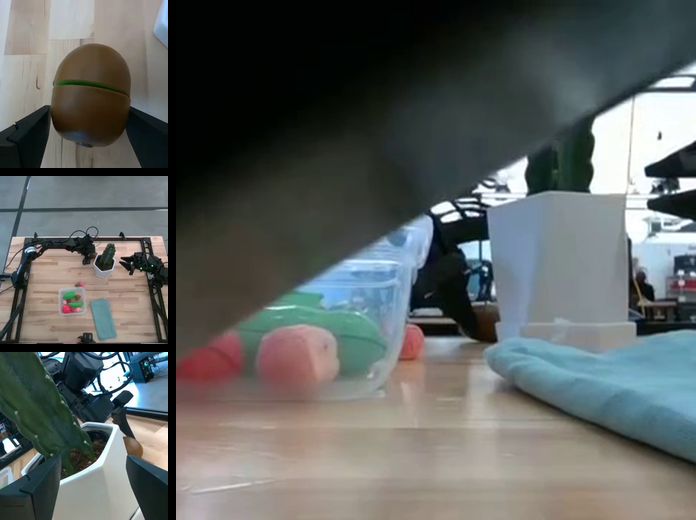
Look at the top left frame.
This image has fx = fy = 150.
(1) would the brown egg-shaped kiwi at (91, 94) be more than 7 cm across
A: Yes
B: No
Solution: B
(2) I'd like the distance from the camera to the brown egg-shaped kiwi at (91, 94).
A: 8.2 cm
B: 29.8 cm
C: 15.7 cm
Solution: A
